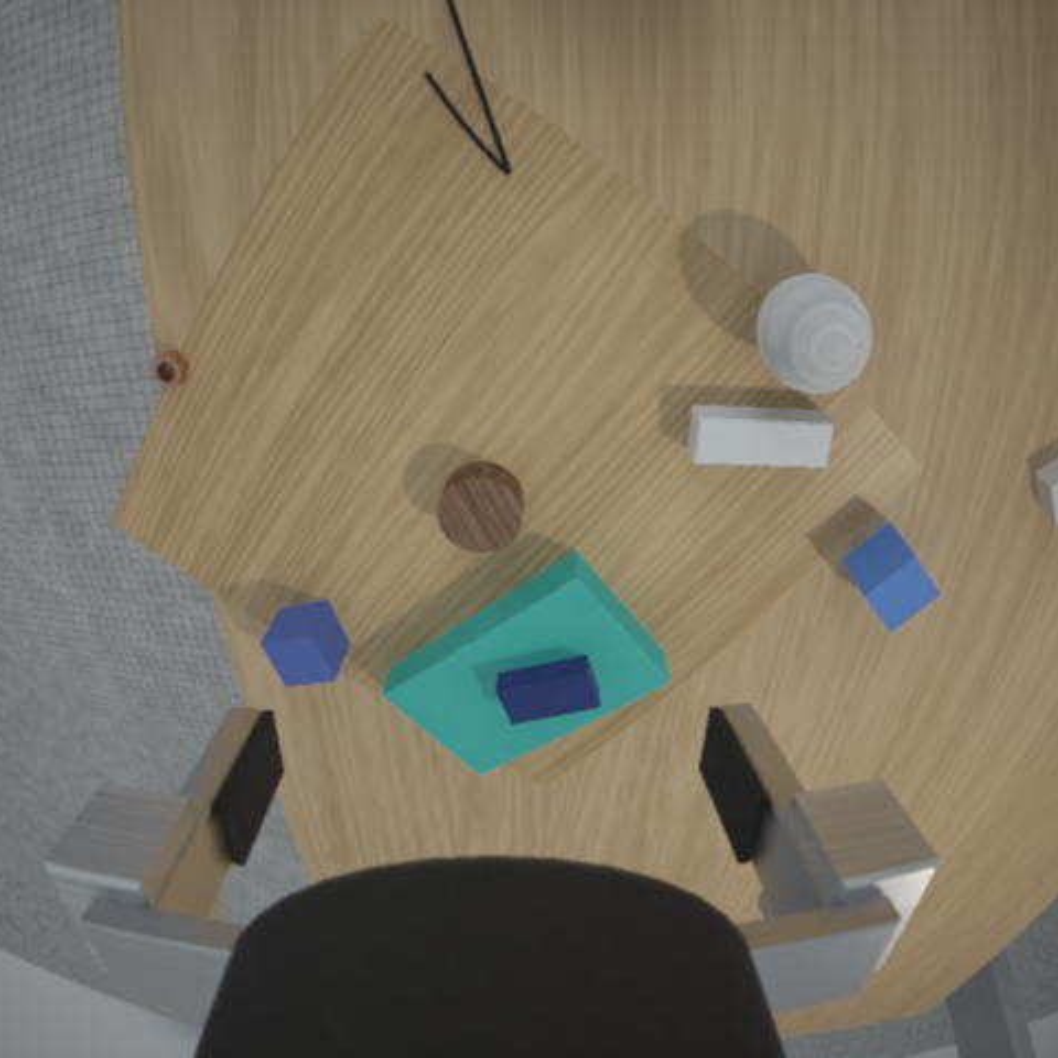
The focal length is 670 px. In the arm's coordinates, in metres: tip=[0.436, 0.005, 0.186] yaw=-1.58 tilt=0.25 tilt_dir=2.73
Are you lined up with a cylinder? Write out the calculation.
Cylinder: pixel (481, 508)
Spot straight below the gripper: (534, 382)
Error right in the image ~ -0.026 m
Error up in the image ~ -0.063 m
Image right, in the arm's axes = (cos(yaw), sin(yaw)) = (cos(-1.58), sin(-1.58)) = (-0.009, -1.000)
Image up, in the arm's axes = (-sin(yaw), cos(yaw)) = (1.000, -0.009)
Move = error right * image right + error up * image up = -0.026 * (-0.009, -1.000) + (-0.063) * (1.000, -0.009) = (-0.063, 0.027) m
Goal = tip + move = (0.436, 0.005) + (-0.063, 0.027) = (0.373, 0.032) m
Distance to move = sqrt((-0.063)**2 + 0.027**2) = 0.069 m
Lined up (within 0.02 m)? 0.069 >= 0.02, so no
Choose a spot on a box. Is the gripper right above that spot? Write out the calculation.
Box: pixel (516, 640)
Spot straight below the gripper: (534, 382)
Error right in the image ~ -0.006 m
Error up in the image ~ -0.145 m
Image right, in the arm's axes = (cos(yaw), sin(yaw)) = (cos(-1.58), sin(-1.58)) = (-0.009, -1.000)
Image up, in the arm's axes = (-sin(yaw), cos(yaw)) = (1.000, -0.009)
Move = error right * image right + error up * image up = -0.006 * (-0.009, -1.000) + (-0.145) * (1.000, -0.009) = (-0.145, 0.007) m
Goal = tip + move = (0.436, 0.005) + (-0.145, 0.007) = (0.291, 0.012) m
Distance to move = sqrt((-0.145)**2 + 0.007**2) = 0.145 m
Lined up (within 0.02 m)? 0.145 >= 0.02, so no
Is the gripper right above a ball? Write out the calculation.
Ball: pixel (814, 333)
Spot straight below the gripper: (534, 382)
Error right in the image ~ 0.123 m
Error up in the image ~ 0.048 m
Image right, in the arm's axes = (cos(yaw), sin(yaw)) = (cos(-1.58), sin(-1.58)) = (-0.009, -1.000)
Image up, in the arm's axes = (-sin(yaw), cos(yaw)) = (1.000, -0.009)
Move = error right * image right + error up * image up = 0.123 * (-0.009, -1.000) + 0.048 * (1.000, -0.009) = (0.047, -0.123) m
Goal = tip + move = (0.436, 0.005) + (0.047, -0.123) = (0.483, -0.118) m
Distance to move = sqrt(0.047**2 + (-0.123)**2) = 0.132 m
Lined up (within 0.02 m)? 0.132 >= 0.02, so no
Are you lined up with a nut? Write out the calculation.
Nut: pixel (164, 373)
Spot straight below the gripper: (534, 382)
Error right in the image ~ -0.211 m
Error up in the image ~ 0.009 m
Image right, in the arm's axes = (cos(yaw), sin(yaw)) = (cos(-1.58), sin(-1.58)) = (-0.009, -1.000)
Image up, in the arm's axes = (-sin(yaw), cos(yaw)) = (1.000, -0.009)
Move = error right * image right + error up * image up = -0.211 * (-0.009, -1.000) + 0.009 * (1.000, -0.009) = (0.011, 0.211) m
Goal = tip + move = (0.436, 0.005) + (0.011, 0.211) = (0.447, 0.216) m
Distance to move = sqrt(0.011**2 + 0.211**2) = 0.211 m
Lined up (within 0.02 m)? 0.211 >= 0.02, so no
